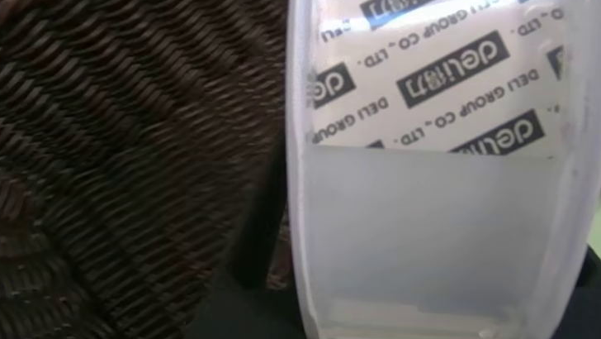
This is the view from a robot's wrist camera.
Prompt: Guess how far the spot at [220, 176] is from the lens.
Response: 285 millimeters

Prompt: Guess how far the spot at [396, 96] is from the lens.
Response: 67 millimeters

Prompt: Guess how far the spot at [506, 201] is from the lens.
Response: 68 millimeters

